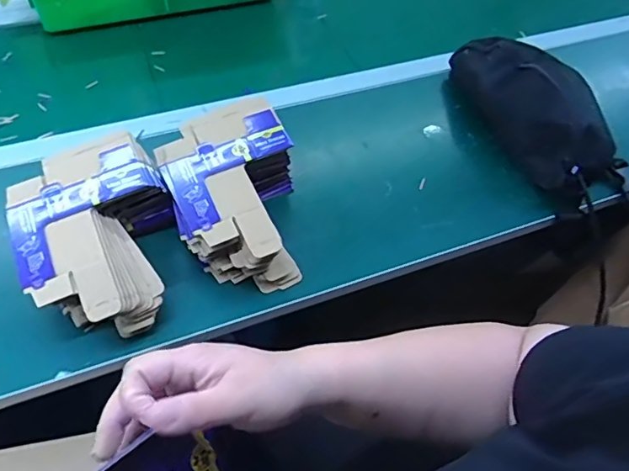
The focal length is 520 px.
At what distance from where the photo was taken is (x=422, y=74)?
79.4 cm

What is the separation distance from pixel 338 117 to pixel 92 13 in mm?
427

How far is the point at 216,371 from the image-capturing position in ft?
1.051

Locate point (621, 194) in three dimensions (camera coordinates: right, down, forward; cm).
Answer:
(37.0, -4.9, 63.9)

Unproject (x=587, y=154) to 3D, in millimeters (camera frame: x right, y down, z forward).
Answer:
(325, -97, 629)

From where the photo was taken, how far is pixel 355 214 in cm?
60.4

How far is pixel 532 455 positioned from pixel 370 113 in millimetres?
529

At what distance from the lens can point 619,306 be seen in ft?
2.060

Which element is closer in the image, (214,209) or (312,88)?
(214,209)

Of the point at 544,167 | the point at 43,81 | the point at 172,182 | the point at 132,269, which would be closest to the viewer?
the point at 132,269

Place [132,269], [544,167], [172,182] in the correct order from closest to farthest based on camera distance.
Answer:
[132,269], [172,182], [544,167]

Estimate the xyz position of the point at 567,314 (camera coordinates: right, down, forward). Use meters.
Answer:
(0.343, 0.107, 0.715)

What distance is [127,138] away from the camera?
558 millimetres

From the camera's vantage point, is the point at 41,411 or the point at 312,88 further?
the point at 312,88

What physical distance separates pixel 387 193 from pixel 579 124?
0.234 m

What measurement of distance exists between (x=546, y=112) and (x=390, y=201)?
21.0cm

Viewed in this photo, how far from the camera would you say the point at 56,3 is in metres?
0.765

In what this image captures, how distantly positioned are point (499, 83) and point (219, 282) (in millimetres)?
448

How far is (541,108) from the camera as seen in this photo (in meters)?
0.622

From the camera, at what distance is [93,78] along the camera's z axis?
2.458 feet

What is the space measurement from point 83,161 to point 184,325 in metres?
0.203

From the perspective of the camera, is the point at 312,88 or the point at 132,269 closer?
the point at 132,269

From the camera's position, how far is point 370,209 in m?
0.605
